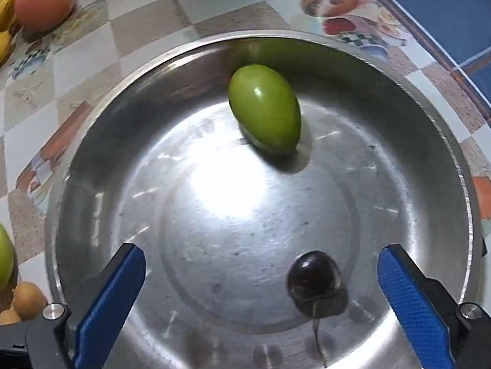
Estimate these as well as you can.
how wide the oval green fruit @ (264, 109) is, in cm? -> 3.5 cm
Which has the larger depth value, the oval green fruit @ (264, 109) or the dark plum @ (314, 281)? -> the oval green fruit
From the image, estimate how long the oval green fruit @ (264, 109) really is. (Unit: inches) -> 2.3 in
